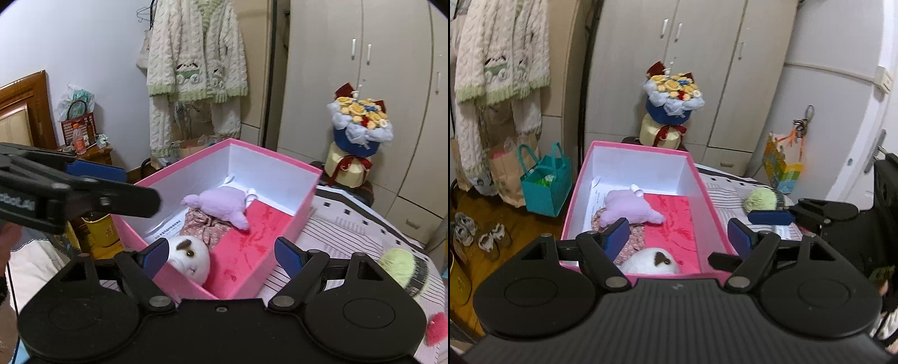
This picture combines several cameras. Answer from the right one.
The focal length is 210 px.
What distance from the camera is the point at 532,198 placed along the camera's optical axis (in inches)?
32.55

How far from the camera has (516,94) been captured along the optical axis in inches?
27.87

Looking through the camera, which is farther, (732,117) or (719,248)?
(732,117)

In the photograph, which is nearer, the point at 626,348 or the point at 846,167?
the point at 626,348

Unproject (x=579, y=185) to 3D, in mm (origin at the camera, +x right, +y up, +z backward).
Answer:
(-146, -20, -292)

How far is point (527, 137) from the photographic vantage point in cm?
92.7

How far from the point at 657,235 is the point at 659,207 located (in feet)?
0.194

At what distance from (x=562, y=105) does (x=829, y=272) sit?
4.213 feet

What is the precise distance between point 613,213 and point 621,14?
94.5 centimetres

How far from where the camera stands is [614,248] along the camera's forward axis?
117 mm

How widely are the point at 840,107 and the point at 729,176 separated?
614 millimetres

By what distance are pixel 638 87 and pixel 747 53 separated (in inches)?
24.66

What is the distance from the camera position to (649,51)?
887mm

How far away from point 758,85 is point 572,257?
49.35 inches

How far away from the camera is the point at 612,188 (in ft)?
1.475

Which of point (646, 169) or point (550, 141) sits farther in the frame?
point (550, 141)

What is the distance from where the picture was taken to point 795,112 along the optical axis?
986 millimetres

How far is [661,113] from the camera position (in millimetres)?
821

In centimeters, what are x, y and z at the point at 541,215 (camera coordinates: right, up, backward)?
(-82.8, -26.7, -107.6)

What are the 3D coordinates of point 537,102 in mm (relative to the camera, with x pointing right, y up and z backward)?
(-785, 399, -948)

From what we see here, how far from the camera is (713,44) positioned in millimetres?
918

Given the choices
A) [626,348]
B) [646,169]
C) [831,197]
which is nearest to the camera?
[626,348]

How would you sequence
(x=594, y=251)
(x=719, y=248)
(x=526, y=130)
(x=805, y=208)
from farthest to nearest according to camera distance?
(x=526, y=130), (x=719, y=248), (x=805, y=208), (x=594, y=251)
